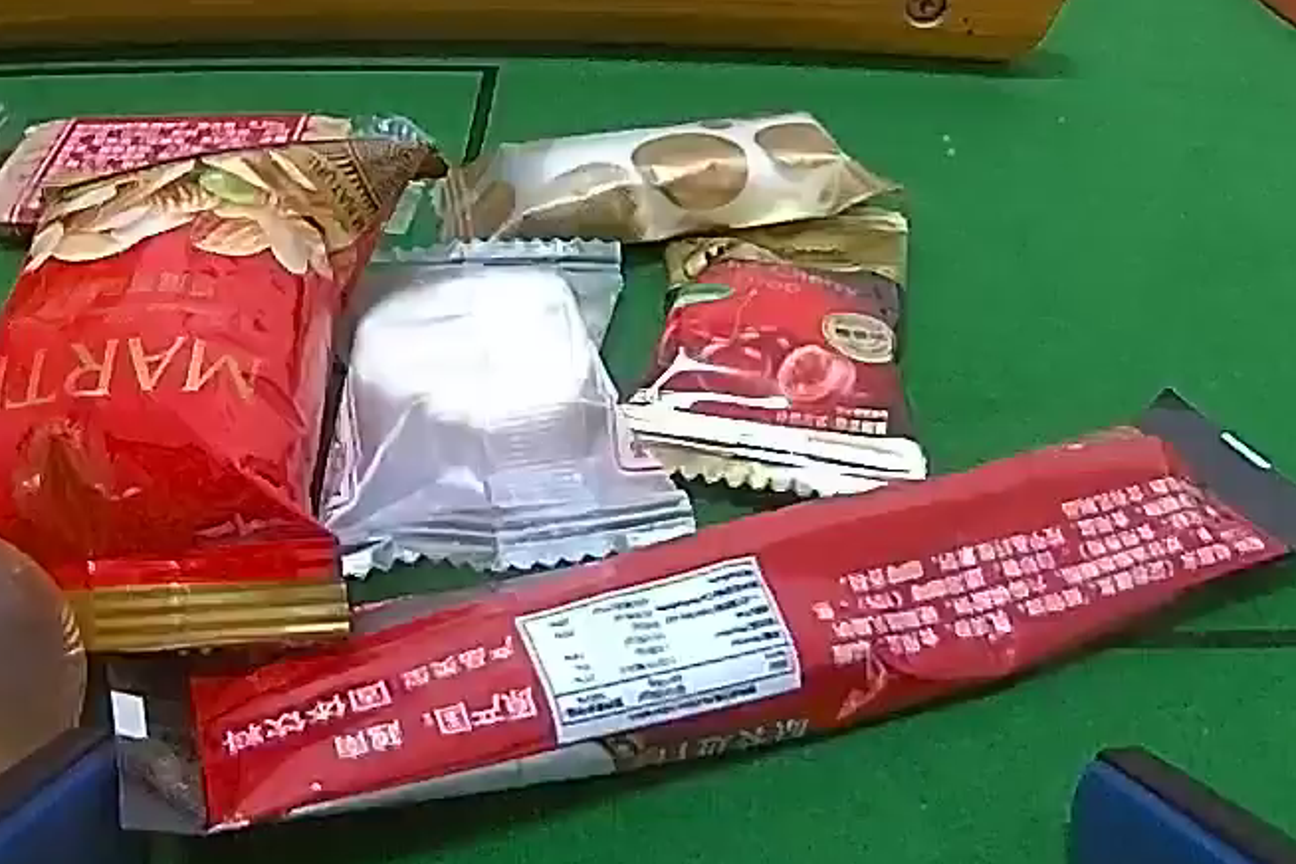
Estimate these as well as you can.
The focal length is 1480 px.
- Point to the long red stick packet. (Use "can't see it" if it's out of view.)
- [736, 631]
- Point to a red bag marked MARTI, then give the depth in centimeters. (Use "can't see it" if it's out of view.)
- [161, 413], 16cm
